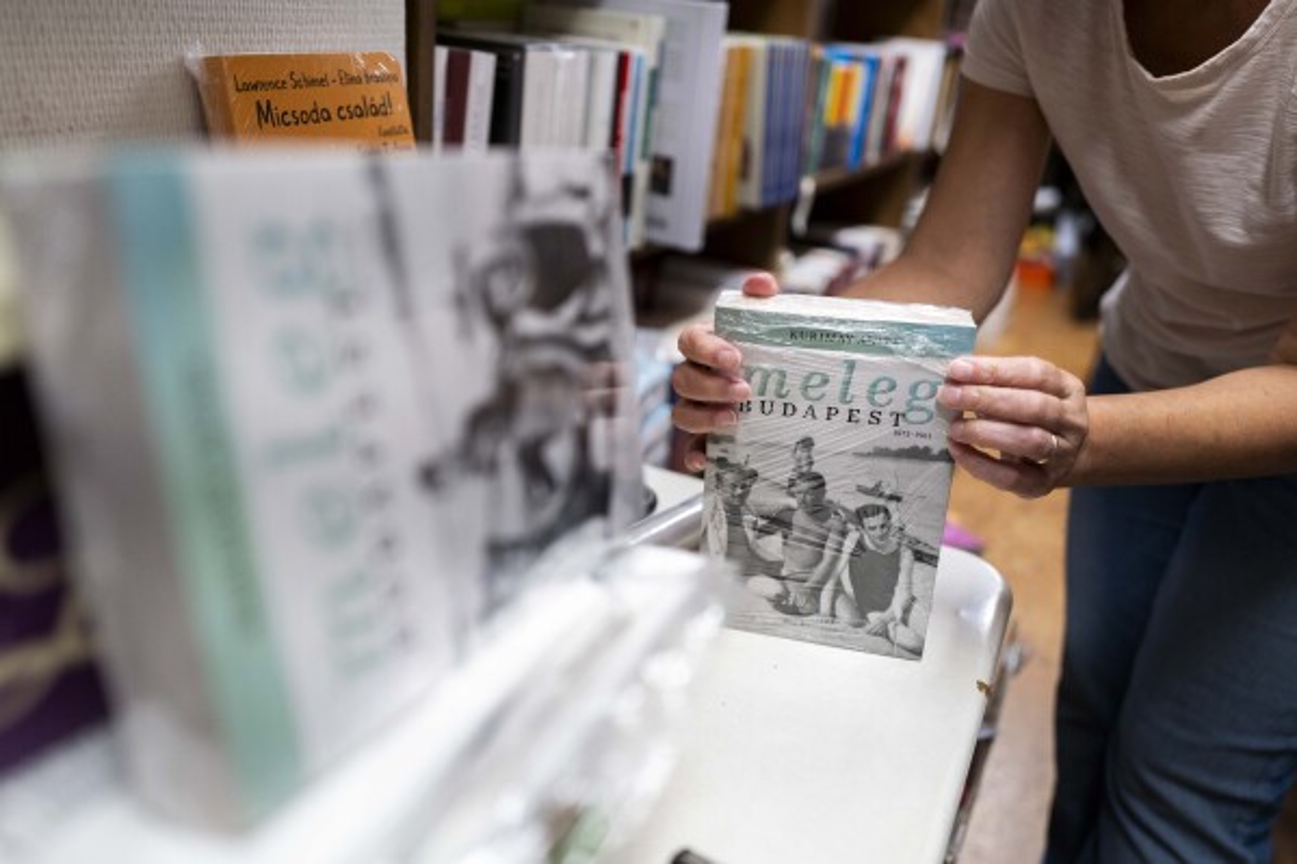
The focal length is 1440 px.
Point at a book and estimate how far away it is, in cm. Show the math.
Location: (834, 466)
Edge pixels: (826, 644), (839, 297)
Span in the image = √((839 - 826)² + (644 - 297)²) = 347 px
True span ≈ 21.7 cm
Distance = focal length × true span / span in the image = 1440 × 21.7 / 347 = 90.1 cm
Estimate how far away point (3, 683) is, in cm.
58.3
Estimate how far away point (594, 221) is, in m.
0.702
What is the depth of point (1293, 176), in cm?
100.7
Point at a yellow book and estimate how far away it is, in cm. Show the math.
Location: (306, 98)
Edge pixels: (200, 92), (408, 107)
Span in the image = √((408 - 200)² + (107 - 92)²) = 209 px
True span ≈ 13.6 cm
Distance = focal length × true span / span in the image = 1440 × 13.6 / 209 = 93.7 cm
